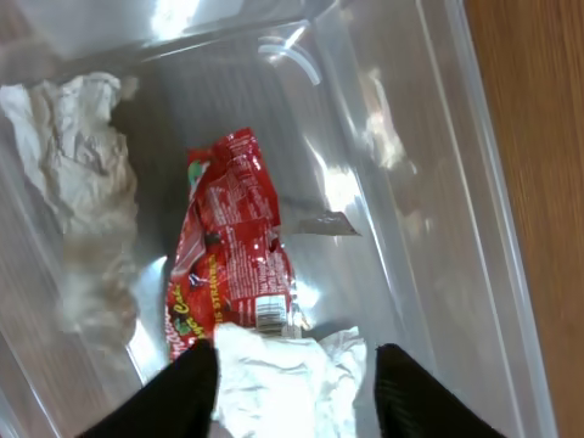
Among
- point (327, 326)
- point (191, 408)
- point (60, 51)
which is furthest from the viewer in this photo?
point (327, 326)

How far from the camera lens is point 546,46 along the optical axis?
287 millimetres

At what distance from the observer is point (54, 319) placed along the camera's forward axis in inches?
8.27

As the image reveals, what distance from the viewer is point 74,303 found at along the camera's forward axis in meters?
0.212

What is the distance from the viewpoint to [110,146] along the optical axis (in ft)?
0.675

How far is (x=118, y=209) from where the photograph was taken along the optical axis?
8.35 inches

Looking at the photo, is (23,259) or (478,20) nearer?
(23,259)

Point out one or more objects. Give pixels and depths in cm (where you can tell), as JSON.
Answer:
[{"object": "clear tub", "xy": [419, 183]}, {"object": "red wrapper", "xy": [231, 243], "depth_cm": 20.2}, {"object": "crumpled white tissue", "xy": [286, 372], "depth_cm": 20.4}]

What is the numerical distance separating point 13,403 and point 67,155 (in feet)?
0.442

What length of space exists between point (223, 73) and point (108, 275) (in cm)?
12.7

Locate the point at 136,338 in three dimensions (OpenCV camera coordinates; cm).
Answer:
(-8.7, 6.7, 22.3)

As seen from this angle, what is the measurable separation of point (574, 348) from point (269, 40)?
13.70 inches

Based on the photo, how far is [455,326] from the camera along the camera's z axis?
289 mm

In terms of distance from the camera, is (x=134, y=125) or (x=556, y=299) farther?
(x=556, y=299)

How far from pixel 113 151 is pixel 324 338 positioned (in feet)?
0.537

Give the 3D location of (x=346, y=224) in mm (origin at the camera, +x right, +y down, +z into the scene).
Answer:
(35, 4, 253)

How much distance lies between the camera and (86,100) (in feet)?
0.664

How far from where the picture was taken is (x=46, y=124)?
19.7cm
